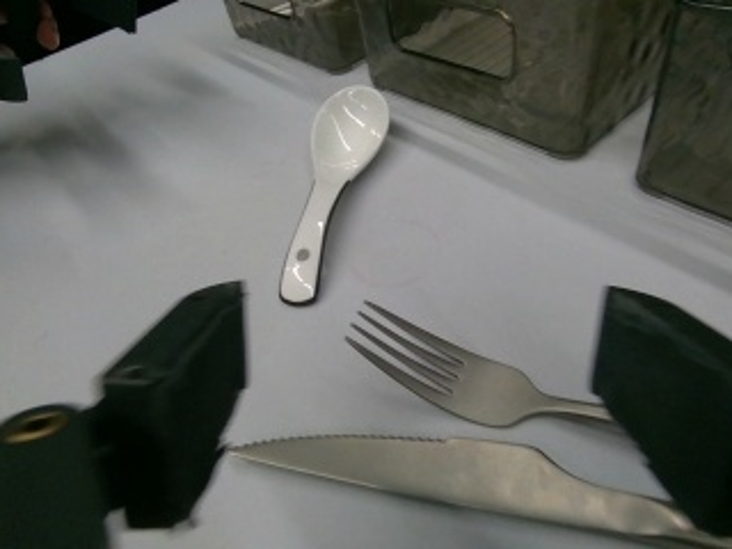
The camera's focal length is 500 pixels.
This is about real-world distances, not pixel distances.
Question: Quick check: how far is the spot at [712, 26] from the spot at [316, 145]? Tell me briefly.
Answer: Estimated: 172mm.

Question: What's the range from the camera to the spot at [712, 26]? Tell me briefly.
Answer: Approximately 156mm.

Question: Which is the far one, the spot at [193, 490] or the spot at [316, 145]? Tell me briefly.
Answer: I think the spot at [316, 145].

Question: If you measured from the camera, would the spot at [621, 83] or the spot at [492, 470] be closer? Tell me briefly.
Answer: Pretty sure it's the spot at [492, 470].

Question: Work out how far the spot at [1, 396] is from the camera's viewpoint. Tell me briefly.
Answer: The depth is 207mm.

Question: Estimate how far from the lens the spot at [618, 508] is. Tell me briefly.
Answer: I'd estimate 130mm.

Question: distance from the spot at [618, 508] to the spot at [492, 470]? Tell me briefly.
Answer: I get 33mm.

